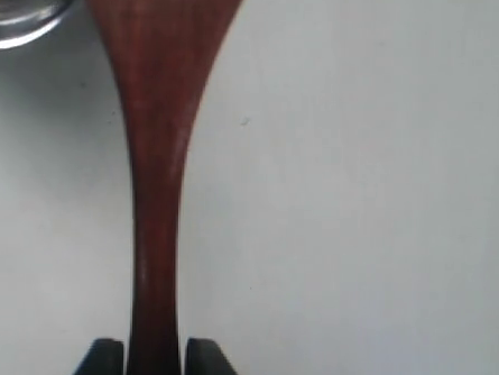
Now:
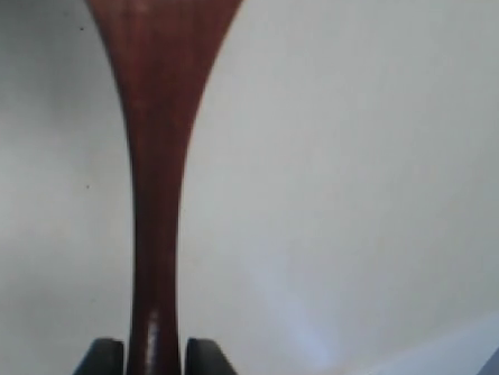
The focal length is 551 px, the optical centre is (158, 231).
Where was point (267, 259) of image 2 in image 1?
[367, 345]
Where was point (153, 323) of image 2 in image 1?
moved
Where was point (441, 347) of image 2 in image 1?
out of view
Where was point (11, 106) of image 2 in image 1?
[104, 198]
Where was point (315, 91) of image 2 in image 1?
[382, 172]
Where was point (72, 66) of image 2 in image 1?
hidden
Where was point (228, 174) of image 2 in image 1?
[306, 254]
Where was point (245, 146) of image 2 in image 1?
[318, 226]
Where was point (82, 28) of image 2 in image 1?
hidden
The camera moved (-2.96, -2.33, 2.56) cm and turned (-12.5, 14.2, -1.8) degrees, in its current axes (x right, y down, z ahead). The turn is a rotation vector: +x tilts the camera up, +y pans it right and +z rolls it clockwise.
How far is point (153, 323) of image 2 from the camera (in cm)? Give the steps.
In image 1: it moved, so can't triangulate
Estimated depth: about 9.9 cm
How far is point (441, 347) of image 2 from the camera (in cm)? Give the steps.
In image 1: out of view, so can't triangulate
Estimated depth: about 60.7 cm
